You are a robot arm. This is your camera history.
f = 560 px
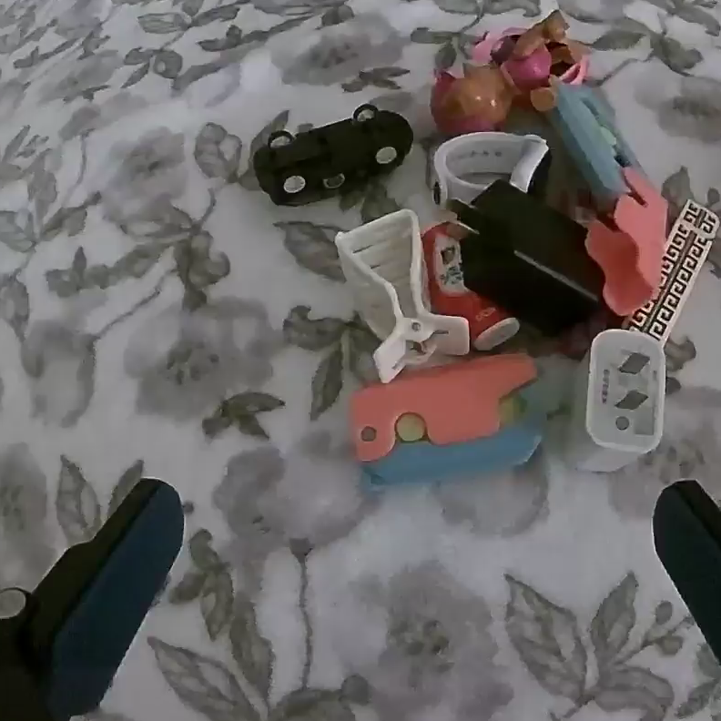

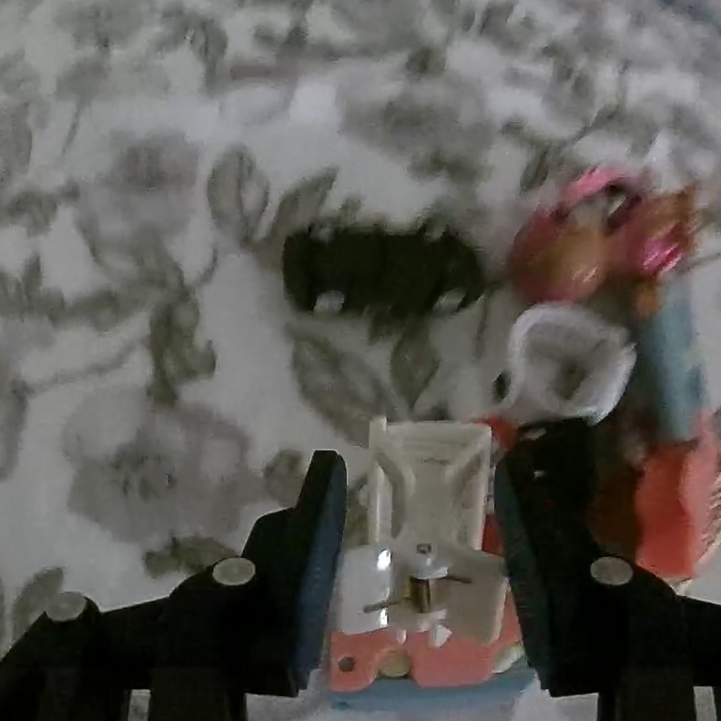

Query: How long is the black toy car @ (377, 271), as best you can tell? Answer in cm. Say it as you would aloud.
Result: seven centimetres
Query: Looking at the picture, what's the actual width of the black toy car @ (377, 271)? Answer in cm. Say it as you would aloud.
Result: four centimetres
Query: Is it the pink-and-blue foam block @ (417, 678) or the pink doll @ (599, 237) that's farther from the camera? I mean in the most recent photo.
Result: the pink doll
